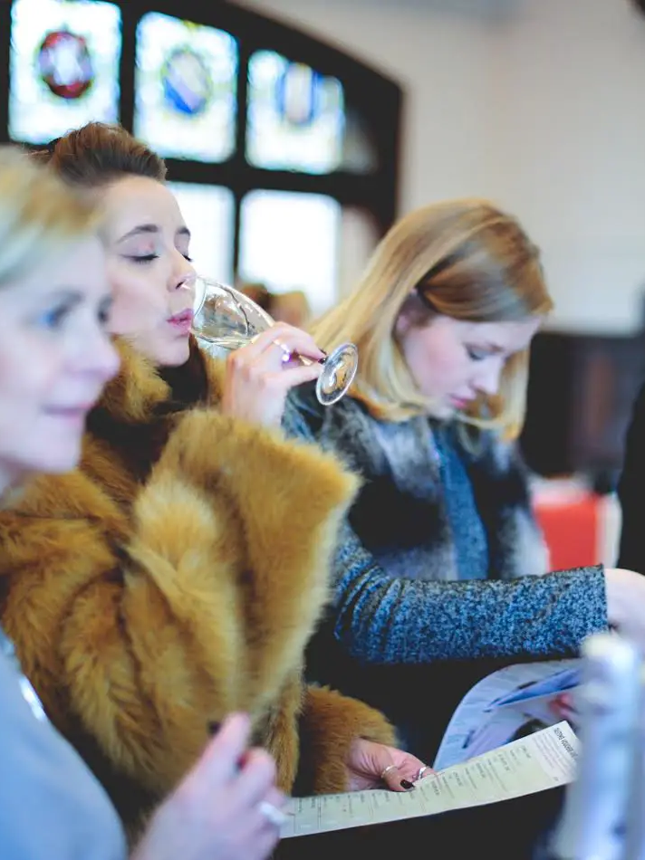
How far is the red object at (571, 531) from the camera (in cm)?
455.9
